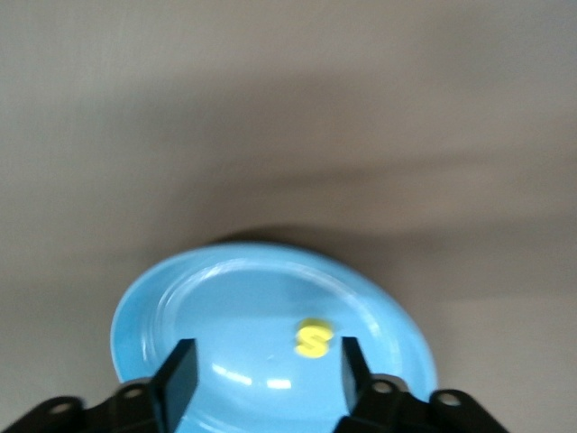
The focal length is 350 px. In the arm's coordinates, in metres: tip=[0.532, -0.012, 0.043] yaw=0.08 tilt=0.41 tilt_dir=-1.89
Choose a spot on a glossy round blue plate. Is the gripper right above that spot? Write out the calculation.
Glossy round blue plate: pixel (208, 308)
Going straight down, the gripper lands at: (285, 295)
Gap right in the image ≈ -0.048 m
Gap up in the image ≈ -0.014 m
Image right, in the arm's axes = (cos(yaw), sin(yaw)) = (cos(0.08), sin(0.08)) = (0.997, 0.080)
Image up, in the arm's axes = (-sin(yaw), cos(yaw)) = (-0.080, 0.997)
Move = gap right * image right + gap up * image up = -0.048 * (0.997, 0.080) + (-0.014) * (-0.080, 0.997) = (-0.047, -0.018) m
New position = tip + move = (0.532, -0.012) + (-0.047, -0.018) = (0.485, -0.030) m
Distance to move = sqrt((-0.047)^2 + (-0.018)^2) = 0.050 m
Lined up (within 0.02 m)? 0.050 >= 0.02, so no
